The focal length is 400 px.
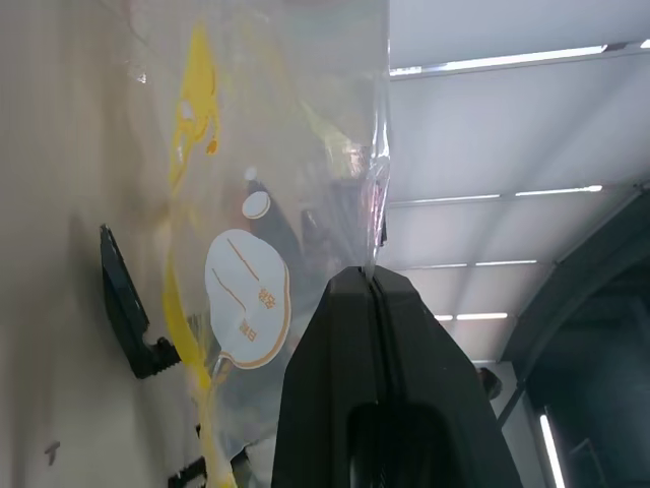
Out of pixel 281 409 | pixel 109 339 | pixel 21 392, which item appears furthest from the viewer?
pixel 109 339

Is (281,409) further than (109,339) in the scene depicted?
No

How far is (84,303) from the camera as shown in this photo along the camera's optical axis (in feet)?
0.586

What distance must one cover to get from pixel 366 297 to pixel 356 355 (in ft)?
0.051

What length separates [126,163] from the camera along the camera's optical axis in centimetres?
21.6

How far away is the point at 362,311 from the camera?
0.239 ft

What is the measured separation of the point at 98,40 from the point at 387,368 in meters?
0.225

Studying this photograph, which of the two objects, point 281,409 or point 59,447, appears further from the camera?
point 59,447

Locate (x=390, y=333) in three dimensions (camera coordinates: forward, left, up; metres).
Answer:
(0.069, -0.011, -0.015)

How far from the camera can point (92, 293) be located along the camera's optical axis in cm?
18.4

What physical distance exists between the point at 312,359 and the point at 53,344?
0.471ft

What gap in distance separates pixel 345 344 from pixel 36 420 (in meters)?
0.150

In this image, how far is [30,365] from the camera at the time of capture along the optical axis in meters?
0.149

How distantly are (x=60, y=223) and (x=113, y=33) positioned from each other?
0.377ft

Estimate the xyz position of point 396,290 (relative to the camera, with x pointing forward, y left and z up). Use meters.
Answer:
(0.078, -0.014, -0.009)

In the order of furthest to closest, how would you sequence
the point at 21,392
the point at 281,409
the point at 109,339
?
1. the point at 109,339
2. the point at 21,392
3. the point at 281,409

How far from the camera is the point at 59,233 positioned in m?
0.167

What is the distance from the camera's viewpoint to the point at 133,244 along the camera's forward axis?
218mm

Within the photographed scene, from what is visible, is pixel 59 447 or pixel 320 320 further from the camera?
pixel 59 447

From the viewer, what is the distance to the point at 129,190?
21.7 centimetres

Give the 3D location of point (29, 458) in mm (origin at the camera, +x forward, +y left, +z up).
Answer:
(146, 109, -79)

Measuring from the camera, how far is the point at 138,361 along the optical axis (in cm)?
20.2
